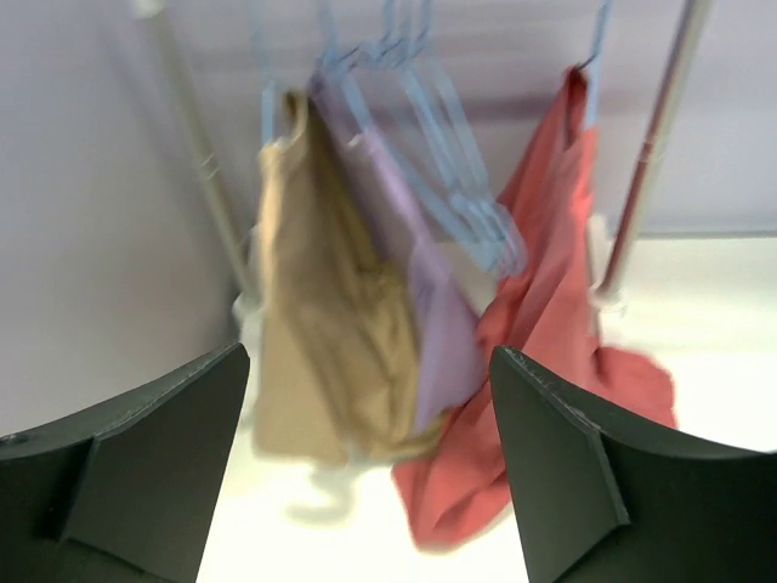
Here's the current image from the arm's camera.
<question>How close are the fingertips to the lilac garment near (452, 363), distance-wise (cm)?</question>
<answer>Distance from the claw tips to the lilac garment is estimated at 32.0 cm.</answer>
